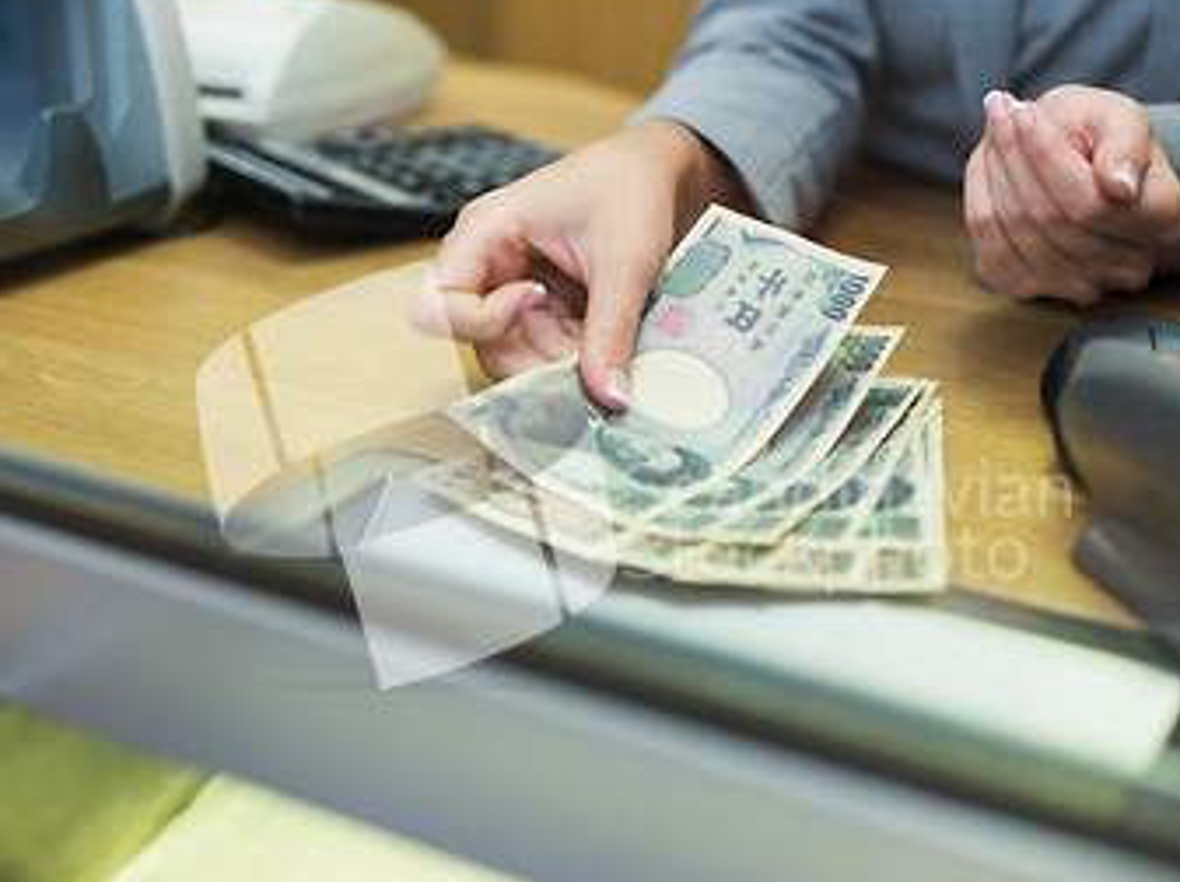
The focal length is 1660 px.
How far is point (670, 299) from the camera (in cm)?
61.5
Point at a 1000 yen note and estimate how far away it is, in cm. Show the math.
Position in the image: (684, 372)
Opposite edges: (526, 474), (859, 260)
Span in pixels = √((859 − 526)² + (474 − 260)²) = 396 px
Real span ≈ 14.0 cm
Distance = focal length × real span / span in pixels = 1660 × 14.0 / 396 = 58.7 cm
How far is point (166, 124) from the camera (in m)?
0.837
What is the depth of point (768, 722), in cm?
49.6
